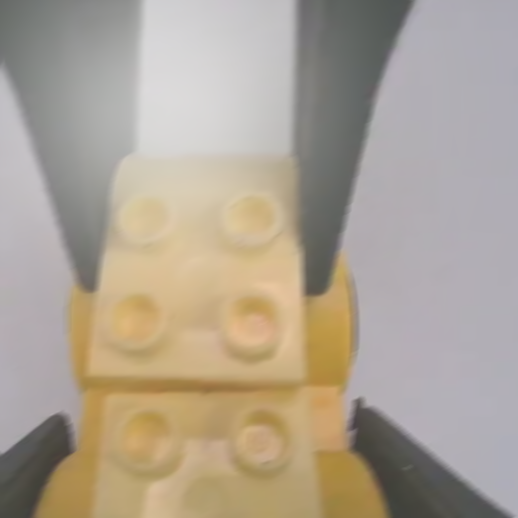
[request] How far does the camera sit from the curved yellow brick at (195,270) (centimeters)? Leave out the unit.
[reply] 7.1
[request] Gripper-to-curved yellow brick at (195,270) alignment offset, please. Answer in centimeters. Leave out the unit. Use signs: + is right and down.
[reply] [-0.3, -4.2]
